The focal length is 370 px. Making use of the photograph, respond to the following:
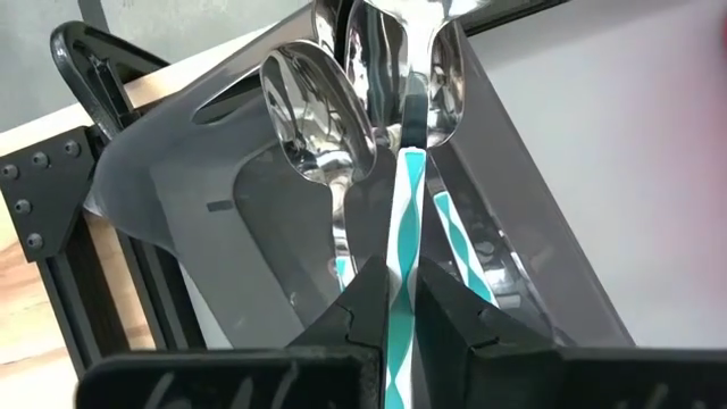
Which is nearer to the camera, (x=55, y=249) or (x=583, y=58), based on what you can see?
(x=583, y=58)

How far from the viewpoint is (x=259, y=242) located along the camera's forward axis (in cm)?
20.7

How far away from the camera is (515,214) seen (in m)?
0.188

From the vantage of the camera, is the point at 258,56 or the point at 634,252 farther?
the point at 634,252

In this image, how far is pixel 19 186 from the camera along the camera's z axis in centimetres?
19.9

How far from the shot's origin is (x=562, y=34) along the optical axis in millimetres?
178

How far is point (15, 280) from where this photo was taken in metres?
0.230

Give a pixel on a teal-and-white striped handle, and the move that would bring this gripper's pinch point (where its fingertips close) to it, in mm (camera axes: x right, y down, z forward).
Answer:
[406,194], offset (0, -22, -13)

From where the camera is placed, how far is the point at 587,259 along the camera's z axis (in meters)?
0.187

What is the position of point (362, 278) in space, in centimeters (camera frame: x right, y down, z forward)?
(-0.1, 1.7, 8.8)

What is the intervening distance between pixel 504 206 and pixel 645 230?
0.070 metres

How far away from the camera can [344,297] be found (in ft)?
0.254

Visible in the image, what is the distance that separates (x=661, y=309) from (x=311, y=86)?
202mm

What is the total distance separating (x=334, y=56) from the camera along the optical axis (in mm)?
117

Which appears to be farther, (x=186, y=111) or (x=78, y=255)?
(x=78, y=255)

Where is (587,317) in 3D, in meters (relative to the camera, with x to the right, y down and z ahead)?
(0.115, 0.057, 0.189)

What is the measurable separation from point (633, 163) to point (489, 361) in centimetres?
17.4

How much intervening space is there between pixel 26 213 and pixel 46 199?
0.54 inches
